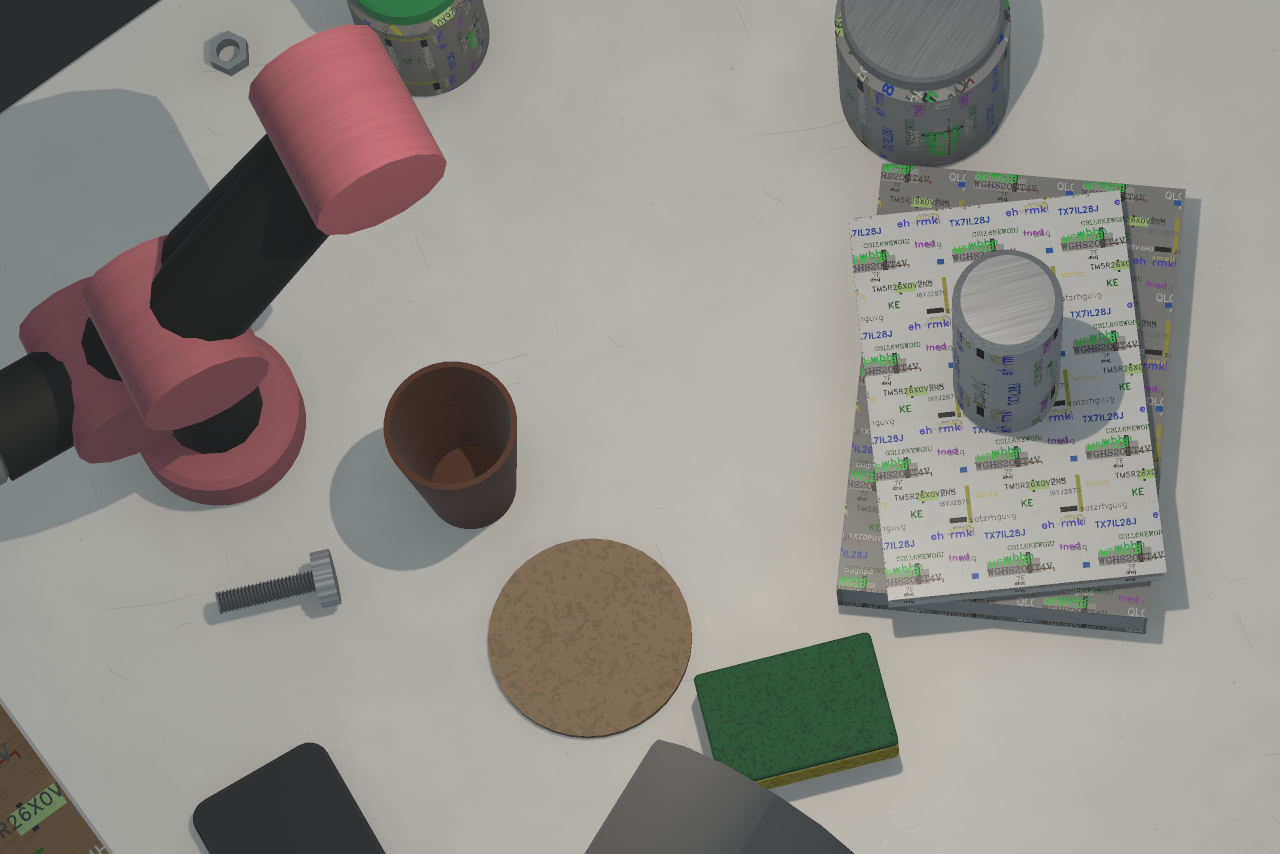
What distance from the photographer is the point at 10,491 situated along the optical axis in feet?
8.237

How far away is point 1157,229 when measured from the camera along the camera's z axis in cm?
247.8

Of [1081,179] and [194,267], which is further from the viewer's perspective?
[1081,179]

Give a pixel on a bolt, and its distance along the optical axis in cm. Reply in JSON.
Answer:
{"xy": [288, 587], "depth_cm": 246.5}

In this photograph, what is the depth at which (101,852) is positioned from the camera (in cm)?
328.1

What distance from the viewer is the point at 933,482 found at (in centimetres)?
243.2

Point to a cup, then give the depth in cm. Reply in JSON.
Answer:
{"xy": [456, 441], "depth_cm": 248.9}

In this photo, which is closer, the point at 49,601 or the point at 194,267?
the point at 194,267

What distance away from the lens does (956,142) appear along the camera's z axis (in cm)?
249.6

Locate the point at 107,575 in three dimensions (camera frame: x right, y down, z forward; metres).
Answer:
(-0.273, 0.076, 2.494)

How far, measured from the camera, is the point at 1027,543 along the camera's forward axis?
242.0 cm

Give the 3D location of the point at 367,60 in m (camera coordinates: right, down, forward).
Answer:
(-0.125, -0.168, 2.228)

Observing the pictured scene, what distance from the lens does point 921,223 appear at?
2.473m

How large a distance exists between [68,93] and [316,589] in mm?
315

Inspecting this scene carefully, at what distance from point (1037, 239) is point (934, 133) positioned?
0.075 m

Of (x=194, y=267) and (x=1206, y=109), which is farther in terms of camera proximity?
(x=1206, y=109)

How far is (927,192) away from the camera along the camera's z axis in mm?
2492

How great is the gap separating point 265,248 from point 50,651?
0.314 meters

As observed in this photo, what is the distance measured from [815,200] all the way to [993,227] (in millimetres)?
107
